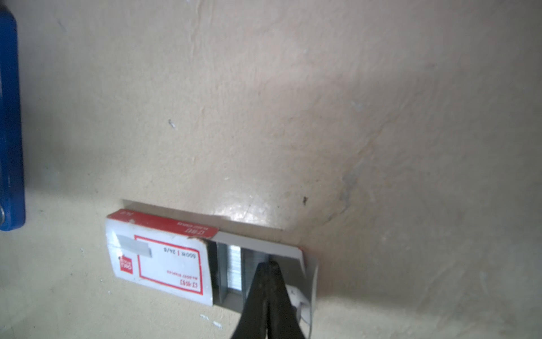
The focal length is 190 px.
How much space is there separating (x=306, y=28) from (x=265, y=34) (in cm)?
1.6

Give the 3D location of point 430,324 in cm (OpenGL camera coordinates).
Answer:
(7.4, -6.7, -8.6)

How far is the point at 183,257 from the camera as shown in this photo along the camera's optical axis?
0.101m

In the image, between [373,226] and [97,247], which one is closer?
[373,226]

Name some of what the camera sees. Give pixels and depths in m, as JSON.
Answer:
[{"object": "thin grey metallic staples", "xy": [235, 264], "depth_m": 0.101}, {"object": "grey cardboard tray", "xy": [264, 244], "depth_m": 0.096}, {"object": "small flat white cardboard box", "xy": [164, 258], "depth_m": 0.105}]

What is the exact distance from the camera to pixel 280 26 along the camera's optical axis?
0.075 metres

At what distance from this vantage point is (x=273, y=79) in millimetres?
80

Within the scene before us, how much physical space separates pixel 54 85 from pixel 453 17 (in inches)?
7.62

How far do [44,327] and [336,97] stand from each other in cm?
32.5

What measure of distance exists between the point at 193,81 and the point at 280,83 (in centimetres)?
4.1

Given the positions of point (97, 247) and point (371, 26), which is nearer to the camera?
point (371, 26)

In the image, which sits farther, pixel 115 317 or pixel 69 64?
pixel 115 317

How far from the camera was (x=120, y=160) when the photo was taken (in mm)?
112

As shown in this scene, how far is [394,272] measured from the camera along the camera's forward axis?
0.085 meters

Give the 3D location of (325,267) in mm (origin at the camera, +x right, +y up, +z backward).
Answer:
(28, -46, -93)

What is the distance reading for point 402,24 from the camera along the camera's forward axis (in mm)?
65

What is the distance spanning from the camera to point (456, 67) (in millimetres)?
64

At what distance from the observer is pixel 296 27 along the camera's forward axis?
2.90 inches
